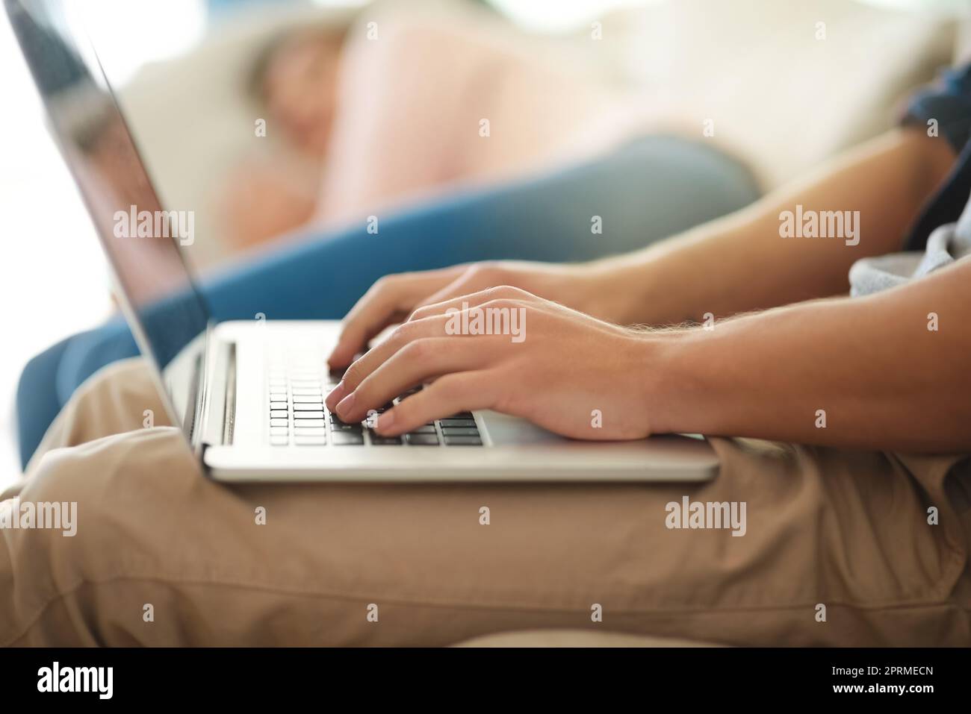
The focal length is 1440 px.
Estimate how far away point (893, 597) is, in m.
0.664
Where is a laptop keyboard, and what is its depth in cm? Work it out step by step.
Pixel: (327, 429)
Endpoints: (269, 396), (481, 445)
Size in the image = sqrt((481 - 269)^2 + (445 - 396)^2) = 218 px
Physical size ≈ 10.5 cm
Distance from the camera = focal length * physical size / size in the image = 1440 * 10.5 / 218 = 69.4 cm
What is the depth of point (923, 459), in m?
0.679
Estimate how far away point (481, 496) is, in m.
0.662
